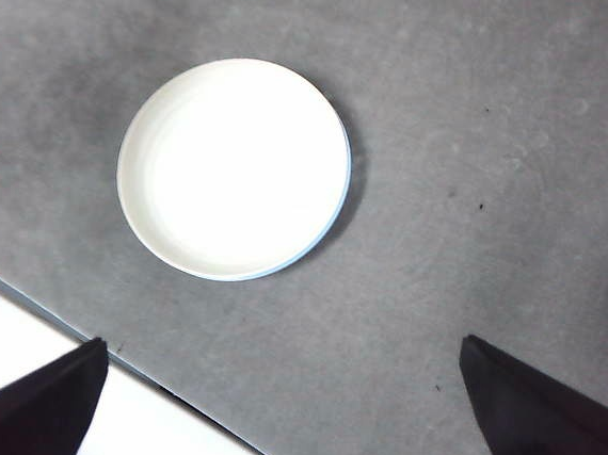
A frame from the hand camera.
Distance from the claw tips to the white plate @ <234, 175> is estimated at 33.4 centimeters.
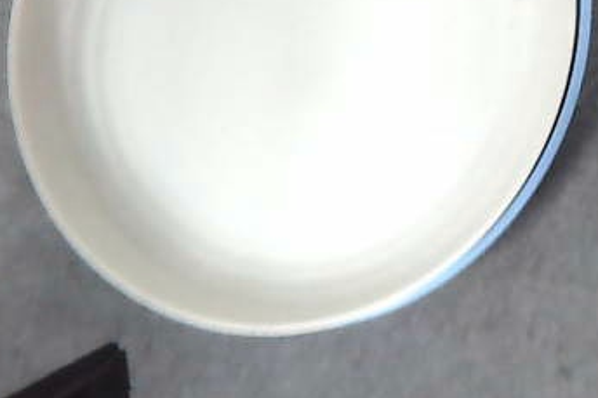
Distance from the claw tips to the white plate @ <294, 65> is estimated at 19.2 centimeters.
